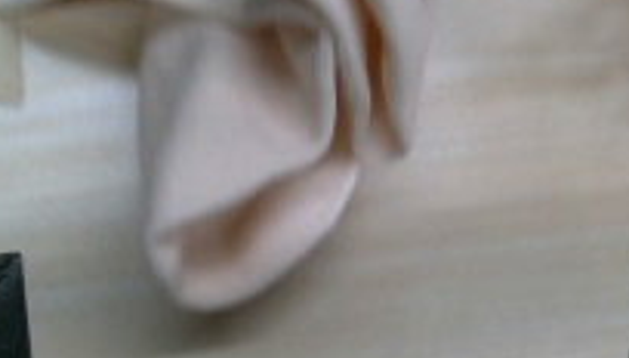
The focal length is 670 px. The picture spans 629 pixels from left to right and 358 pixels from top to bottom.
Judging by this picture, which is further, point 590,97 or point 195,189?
point 590,97

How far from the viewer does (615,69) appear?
167 millimetres

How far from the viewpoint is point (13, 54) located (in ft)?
0.47

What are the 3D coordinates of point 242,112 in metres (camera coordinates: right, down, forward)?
(-0.016, -0.014, 0.147)

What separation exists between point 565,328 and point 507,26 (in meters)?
0.07

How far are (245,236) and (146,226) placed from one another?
0.02m

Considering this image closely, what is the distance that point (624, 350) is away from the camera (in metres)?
0.15

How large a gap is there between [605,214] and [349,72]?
0.07 metres

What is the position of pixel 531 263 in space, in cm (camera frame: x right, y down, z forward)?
(4.8, 1.9, 15.3)

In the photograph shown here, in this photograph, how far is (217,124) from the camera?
146 millimetres

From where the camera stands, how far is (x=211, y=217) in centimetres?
13.8

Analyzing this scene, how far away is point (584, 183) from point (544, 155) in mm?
11

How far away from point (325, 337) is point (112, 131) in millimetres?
64

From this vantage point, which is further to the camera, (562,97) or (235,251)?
(562,97)

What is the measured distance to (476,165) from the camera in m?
0.16

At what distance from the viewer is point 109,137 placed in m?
0.14

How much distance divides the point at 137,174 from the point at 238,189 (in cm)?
2.2

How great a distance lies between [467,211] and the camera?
153 mm

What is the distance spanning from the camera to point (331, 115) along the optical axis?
0.14m

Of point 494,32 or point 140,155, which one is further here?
point 494,32

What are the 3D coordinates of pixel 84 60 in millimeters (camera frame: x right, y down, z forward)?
(-50, -26, 145)
